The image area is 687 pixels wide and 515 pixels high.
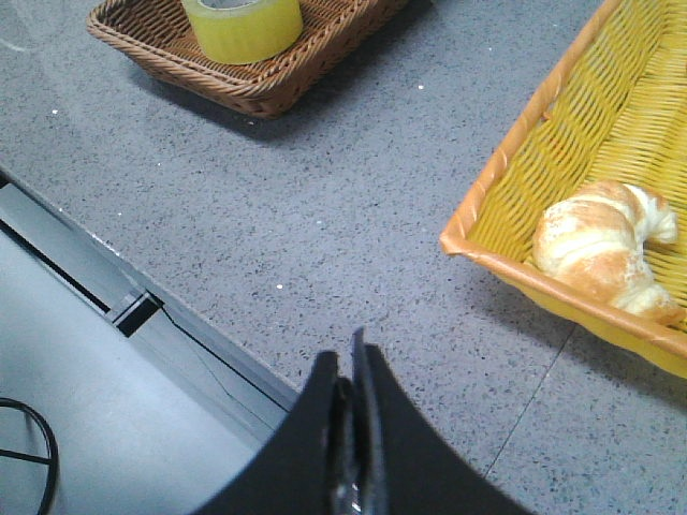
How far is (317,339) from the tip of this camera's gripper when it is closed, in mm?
232

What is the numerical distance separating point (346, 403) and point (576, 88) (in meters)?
0.378

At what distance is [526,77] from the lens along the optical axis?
1.581 feet

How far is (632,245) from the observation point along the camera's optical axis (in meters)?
0.291

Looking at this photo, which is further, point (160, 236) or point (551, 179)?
point (160, 236)

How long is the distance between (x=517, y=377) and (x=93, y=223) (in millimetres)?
344

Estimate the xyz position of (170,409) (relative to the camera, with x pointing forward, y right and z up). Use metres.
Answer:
(1.285, -0.410, -0.397)

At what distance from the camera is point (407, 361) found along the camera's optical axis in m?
0.329

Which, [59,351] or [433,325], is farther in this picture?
[59,351]

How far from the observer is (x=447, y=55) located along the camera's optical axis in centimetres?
51.6

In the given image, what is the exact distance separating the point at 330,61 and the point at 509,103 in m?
0.163

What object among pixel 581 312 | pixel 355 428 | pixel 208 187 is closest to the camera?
pixel 355 428

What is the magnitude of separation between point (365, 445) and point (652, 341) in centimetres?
21.1

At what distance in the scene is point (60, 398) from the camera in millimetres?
1342

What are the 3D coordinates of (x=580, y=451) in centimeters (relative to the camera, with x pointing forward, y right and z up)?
(28.6, 12.9, -11.1)

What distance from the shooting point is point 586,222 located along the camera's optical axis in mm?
297

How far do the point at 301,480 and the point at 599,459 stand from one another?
0.271 metres

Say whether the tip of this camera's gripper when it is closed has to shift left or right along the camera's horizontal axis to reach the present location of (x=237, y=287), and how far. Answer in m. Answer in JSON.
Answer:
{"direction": "left", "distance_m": 0.077}

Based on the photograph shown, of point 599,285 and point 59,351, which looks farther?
point 59,351

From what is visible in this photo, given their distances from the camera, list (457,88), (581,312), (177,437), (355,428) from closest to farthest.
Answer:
(355,428) → (581,312) → (457,88) → (177,437)

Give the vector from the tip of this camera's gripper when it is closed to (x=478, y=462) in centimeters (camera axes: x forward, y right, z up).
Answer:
(17.2, 7.2, -8.6)

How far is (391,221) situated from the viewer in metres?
0.400

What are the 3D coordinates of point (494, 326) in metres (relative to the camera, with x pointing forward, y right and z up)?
(0.336, 0.098, -0.052)

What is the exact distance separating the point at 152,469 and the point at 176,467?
0.179 ft

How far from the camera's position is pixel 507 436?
0.970ft

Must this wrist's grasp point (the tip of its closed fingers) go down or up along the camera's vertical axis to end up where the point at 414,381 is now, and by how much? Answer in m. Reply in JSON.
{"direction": "down", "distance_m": 0.051}

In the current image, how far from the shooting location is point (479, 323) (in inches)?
13.34
